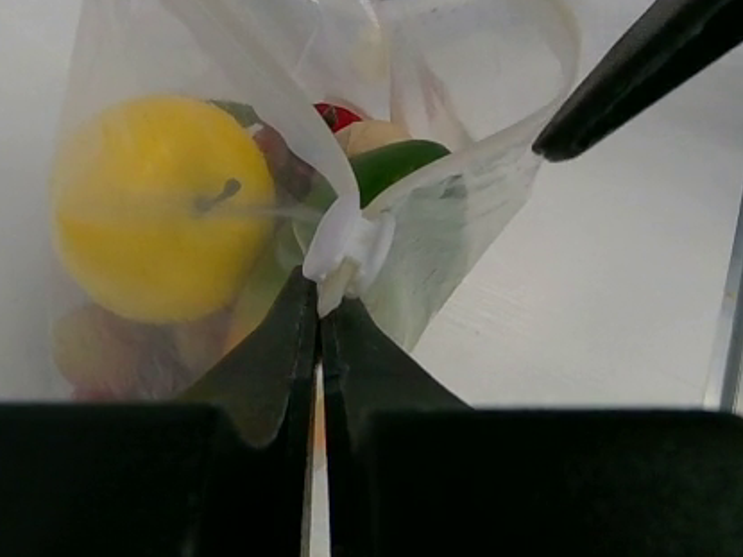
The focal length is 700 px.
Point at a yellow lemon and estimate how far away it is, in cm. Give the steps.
Location: (162, 210)
Opposite edges: (163, 95), (163, 323)
Size in pixels = 323 - 95 = 228 px
Physical size: about 7.8 cm
Distance = focal length * physical size / size in pixels = 700 * 7.8 / 228 = 23.9 cm
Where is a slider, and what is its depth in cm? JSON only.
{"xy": [350, 242], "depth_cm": 12.1}
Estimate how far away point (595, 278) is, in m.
0.41
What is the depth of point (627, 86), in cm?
9.7
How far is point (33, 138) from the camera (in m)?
0.41
